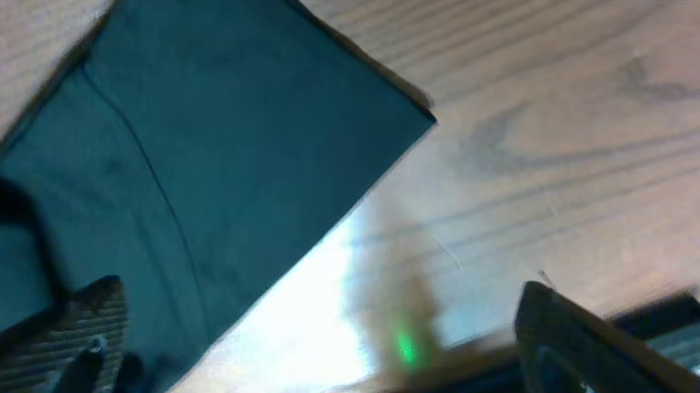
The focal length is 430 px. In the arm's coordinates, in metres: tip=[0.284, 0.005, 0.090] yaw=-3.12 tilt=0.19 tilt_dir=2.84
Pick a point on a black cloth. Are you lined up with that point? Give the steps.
Black cloth: pixel (214, 133)
Spot straight below the gripper: (279, 126)
Offset right in the picture ≈ -0.027 m
Offset up in the picture ≈ -0.001 m
Picture right, in the arm's axes = (cos(yaw), sin(yaw)) = (cos(-3.12), sin(-3.12)) = (-1.000, -0.022)
Picture up, in the arm's axes = (-sin(yaw), cos(yaw)) = (0.022, -1.000)
Move = offset right × picture right + offset up × picture up = -0.027 × (-1.000, -0.022) + (-0.001) × (0.022, -1.000) = (0.027, 0.002) m
Target = tip + move = (0.284, 0.005) + (0.027, 0.002) = (0.311, 0.007) m
Distance to move = √(0.027² + 0.002²) = 0.027 m
Lined up (within 0.02 m)? 0.027 ≥ 0.02, so no
